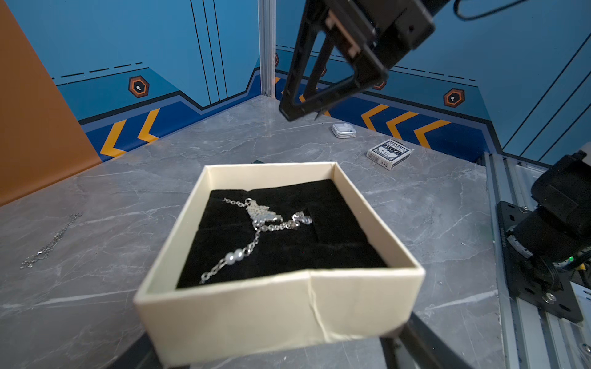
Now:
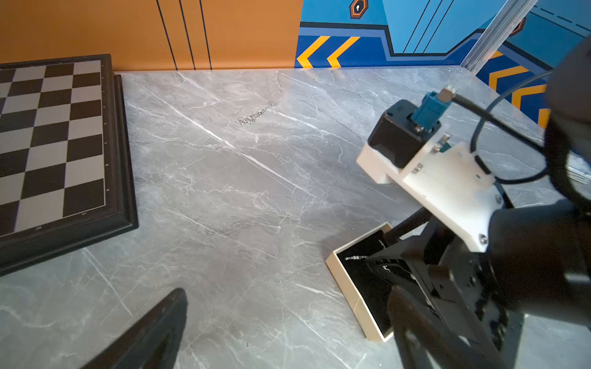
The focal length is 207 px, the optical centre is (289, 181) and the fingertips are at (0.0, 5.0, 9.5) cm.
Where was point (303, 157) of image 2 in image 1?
[131, 252]
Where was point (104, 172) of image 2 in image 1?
out of view
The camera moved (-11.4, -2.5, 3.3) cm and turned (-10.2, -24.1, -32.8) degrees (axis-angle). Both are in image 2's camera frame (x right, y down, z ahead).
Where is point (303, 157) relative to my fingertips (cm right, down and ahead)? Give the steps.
In image 1: (131, 252)
Lens distortion: small
Without the rotation = (131, 252) rotated by (10.2, 24.1, 32.8) degrees = (237, 150)
Disparity in x = 237 − 303 = -66 px
Pixels from centre = 237 − 289 = -52 px
Depth = (focal length × move right − pixels from centre × move ahead) / disparity = (207 × (-11.4) − (-52) × 3.3) / (-66) = (-2359.8 − (-171.6)) / (-66) = -2188.2 / (-66) = 33.2 cm
Right of the camera ≈ 2.3 cm
Down from the camera ≈ -3.6 cm
Offset = (right, down, depth) − fingertips = (2.3, -3.6, 33.2) − (0.0, 5.0, 9.5) = (2.3, -8.6, 23.7) cm
Between the fingers? no
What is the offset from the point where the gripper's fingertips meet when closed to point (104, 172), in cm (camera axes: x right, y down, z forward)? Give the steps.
In image 1: out of view, so can't triangulate
Depth ≈ 23.7 cm
Right of the camera = (x − centre x) × depth / focal length = (104 − 289) × 23.7 / 207 = -21.2 cm
Down from the camera = (y − centre y) × depth / focal length = (172 − 181) × 23.7 / 207 = -1.0 cm
Offset = (right, down, depth) − fingertips = (-21.2, -1.0, 23.7) − (0.0, 5.0, 9.5) = (-21.2, -6.0, 14.2) cm
Between the fingers? no
